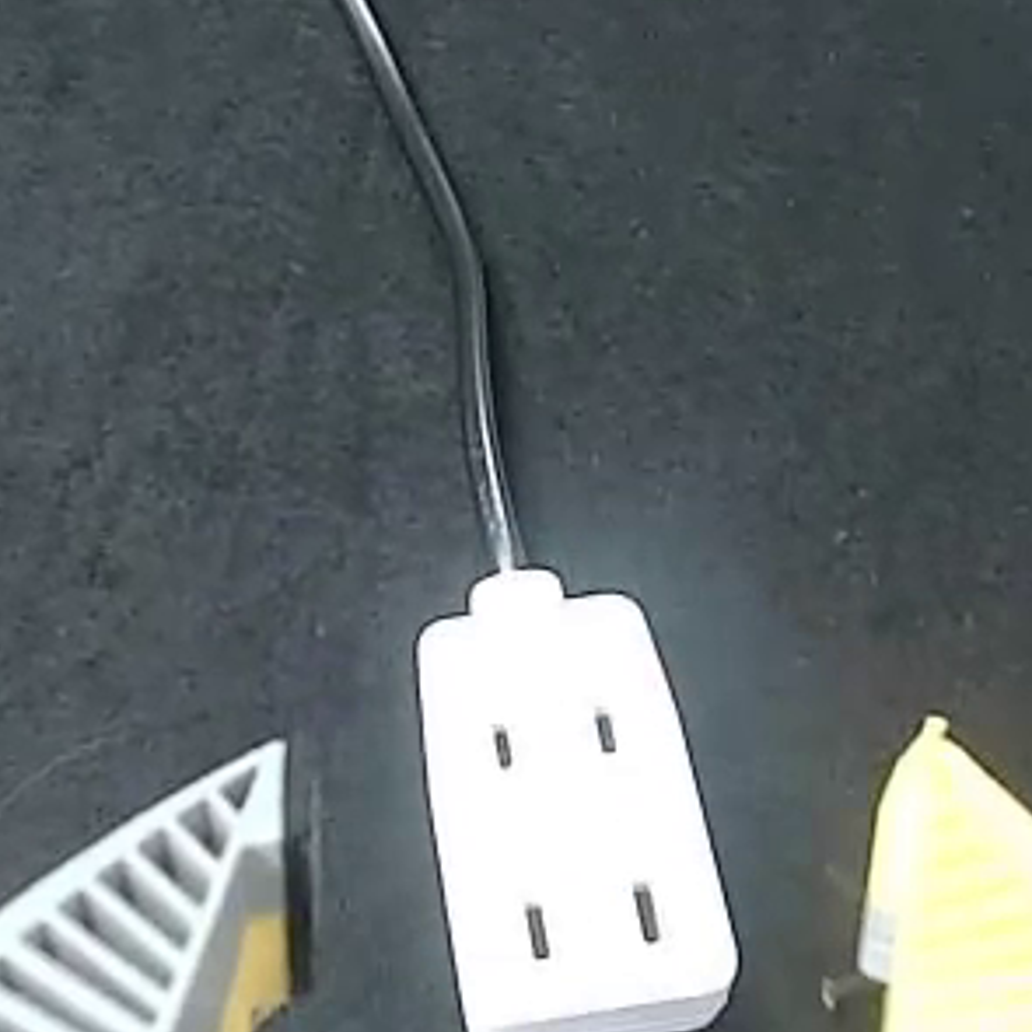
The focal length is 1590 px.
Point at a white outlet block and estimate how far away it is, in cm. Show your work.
Position in the image: (568, 827)
Endpoints: (435, 830), (697, 787)
Size in pixels = √((697 - 435)² + (830 - 787)²) = 266 px
Real size ≈ 2.8 cm
Depth = focal length · real size / size in pixels = 1590 · 2.8 / 266 = 16.7 cm
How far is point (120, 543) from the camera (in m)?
0.211
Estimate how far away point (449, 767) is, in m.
0.172
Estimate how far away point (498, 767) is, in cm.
17.2
